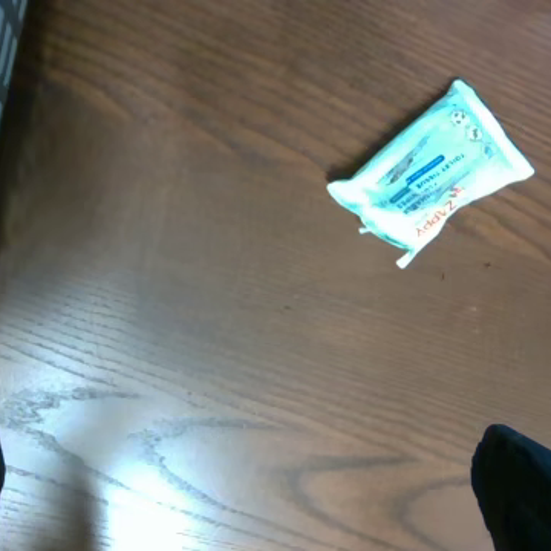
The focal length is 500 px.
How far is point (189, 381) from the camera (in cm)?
36.0
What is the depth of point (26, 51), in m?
0.315
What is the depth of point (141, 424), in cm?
35.7
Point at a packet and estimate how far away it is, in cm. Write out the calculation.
Location: (453, 159)
Opposite edges: (367, 231), (498, 123)
Apparent size = √((498 - 367)² + (231 - 123)²) = 170 px
Real size ≈ 11.9 cm
Depth = focal length × real size / apparent size = 500 × 11.9 / 170 = 35.0 cm
